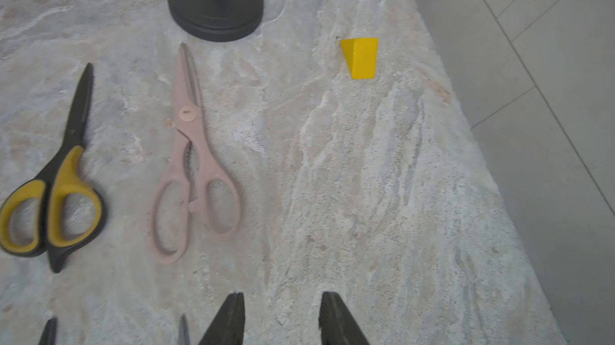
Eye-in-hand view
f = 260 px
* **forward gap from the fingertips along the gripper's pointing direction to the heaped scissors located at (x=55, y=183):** 10.7 cm
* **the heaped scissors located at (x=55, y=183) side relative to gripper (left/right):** Left
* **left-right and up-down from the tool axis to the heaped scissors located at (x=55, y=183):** Left: 18.2 cm, then down: 2.2 cm
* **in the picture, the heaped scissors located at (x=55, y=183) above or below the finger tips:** Above
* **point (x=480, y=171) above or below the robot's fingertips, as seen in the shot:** Above
